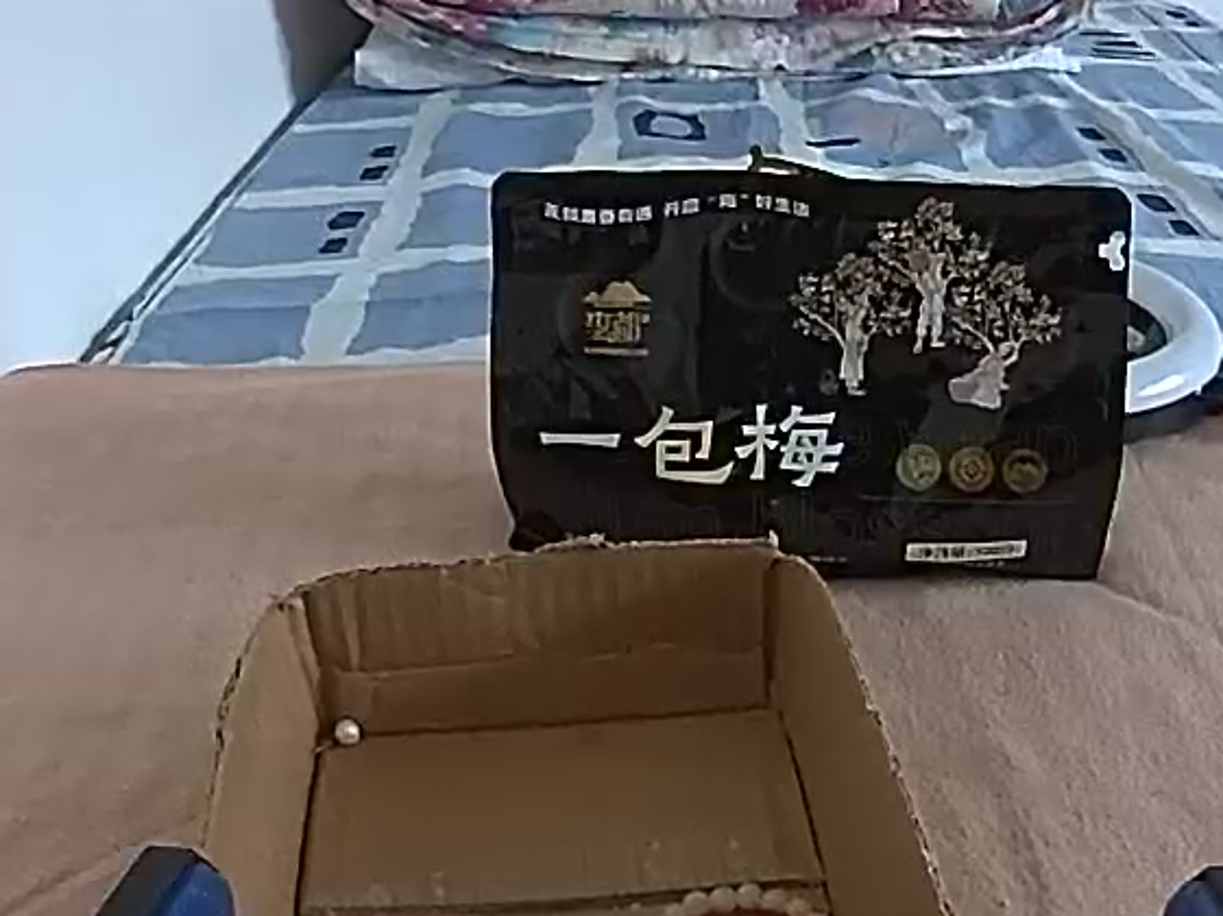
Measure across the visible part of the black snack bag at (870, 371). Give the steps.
Physical span ≈ 23.2 cm
Edge pixels: (491, 345), (1121, 389)
Span in the image = √((1121 − 491)² + (389 − 345)²) = 632 px
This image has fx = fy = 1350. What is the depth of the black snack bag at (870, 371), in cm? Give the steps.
Depth = focal length × physical span / span in the image = 1350 × 23.2 / 632 = 49.6 cm
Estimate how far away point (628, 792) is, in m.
0.409
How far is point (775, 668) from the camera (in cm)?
43.5
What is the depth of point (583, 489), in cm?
50.1
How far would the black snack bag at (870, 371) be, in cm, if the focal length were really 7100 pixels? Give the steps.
Depth = focal length × physical span / span in the image = 7100 × 23.2 / 632 = 260.6 cm
